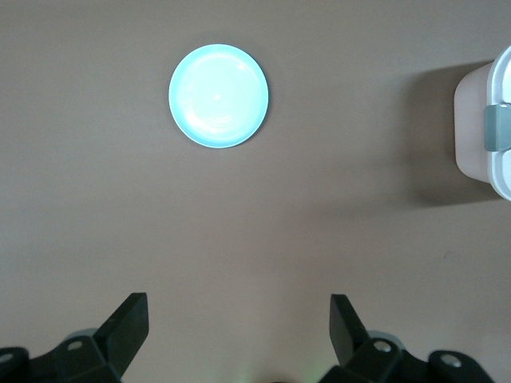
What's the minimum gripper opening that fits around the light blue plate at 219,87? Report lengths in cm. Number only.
18.5
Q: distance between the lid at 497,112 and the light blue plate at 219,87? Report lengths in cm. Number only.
44.0
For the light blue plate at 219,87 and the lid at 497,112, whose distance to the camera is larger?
light blue plate
